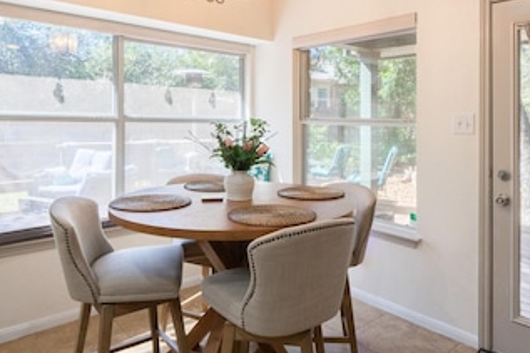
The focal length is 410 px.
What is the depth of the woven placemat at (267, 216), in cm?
173.6
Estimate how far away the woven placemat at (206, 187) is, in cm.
249.4
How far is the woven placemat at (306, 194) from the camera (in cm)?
227.1
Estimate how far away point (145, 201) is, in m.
1.97
